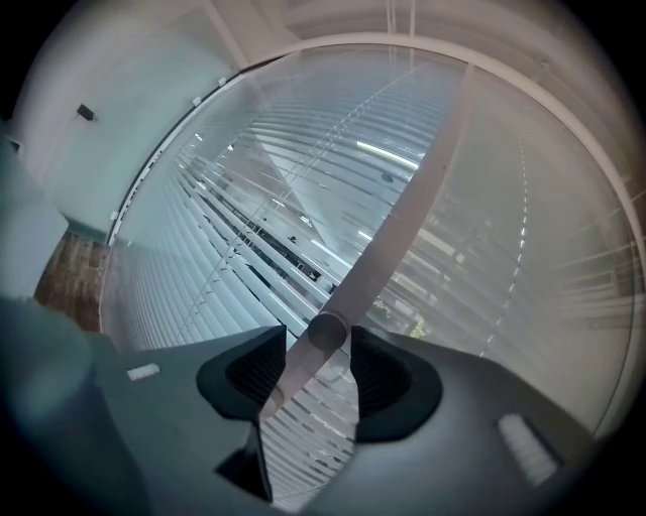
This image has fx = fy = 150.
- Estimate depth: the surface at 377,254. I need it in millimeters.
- Approx. 123 mm.
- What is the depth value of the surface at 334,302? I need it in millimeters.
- Approx. 130 mm.
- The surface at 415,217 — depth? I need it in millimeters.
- Approx. 123 mm.
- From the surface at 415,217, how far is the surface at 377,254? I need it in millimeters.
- Approx. 51 mm.
